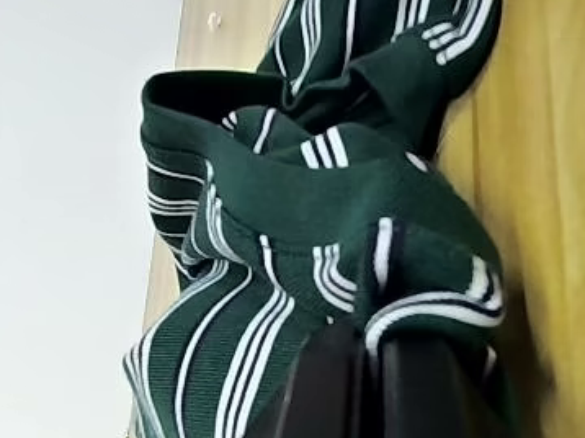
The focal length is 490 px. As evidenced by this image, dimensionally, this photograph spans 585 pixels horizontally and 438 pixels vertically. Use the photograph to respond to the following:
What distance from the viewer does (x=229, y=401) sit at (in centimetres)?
11.3

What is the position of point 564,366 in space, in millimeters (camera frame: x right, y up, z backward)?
(52, -28, -86)

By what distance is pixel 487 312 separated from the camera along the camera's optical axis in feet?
0.260

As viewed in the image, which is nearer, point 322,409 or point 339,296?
point 322,409

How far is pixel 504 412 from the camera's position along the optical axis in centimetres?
8.0

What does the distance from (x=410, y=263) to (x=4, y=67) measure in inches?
27.30

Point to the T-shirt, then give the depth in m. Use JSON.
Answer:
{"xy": [301, 196], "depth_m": 0.116}

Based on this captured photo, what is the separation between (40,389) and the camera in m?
0.605

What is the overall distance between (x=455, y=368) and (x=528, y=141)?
0.211ft

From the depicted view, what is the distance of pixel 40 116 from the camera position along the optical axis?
65.6 centimetres

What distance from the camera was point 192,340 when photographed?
13.0cm

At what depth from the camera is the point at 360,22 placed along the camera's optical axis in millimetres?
153

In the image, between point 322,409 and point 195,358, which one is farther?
point 195,358

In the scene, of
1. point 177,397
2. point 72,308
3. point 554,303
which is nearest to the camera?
point 554,303

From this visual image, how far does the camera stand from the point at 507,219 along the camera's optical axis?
0.110 meters

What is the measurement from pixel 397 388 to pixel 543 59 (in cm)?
8.7

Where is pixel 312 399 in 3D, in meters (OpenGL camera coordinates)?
(0.003, -0.025, -0.066)
